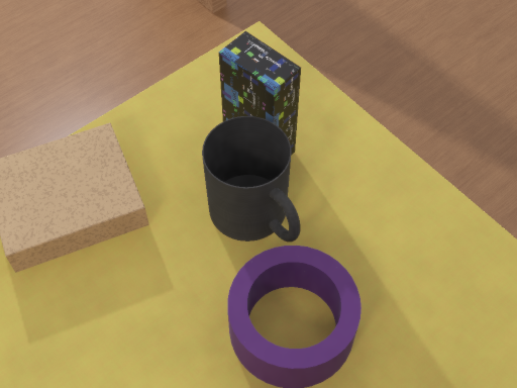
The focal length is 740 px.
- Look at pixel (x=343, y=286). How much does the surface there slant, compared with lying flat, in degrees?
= 1
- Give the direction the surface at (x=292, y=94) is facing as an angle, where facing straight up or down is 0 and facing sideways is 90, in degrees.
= 90
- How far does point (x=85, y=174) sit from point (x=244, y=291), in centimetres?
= 19.6
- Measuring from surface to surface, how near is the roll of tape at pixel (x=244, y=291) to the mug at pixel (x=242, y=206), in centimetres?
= 1.0
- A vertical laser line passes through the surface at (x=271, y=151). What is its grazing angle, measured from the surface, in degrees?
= 1
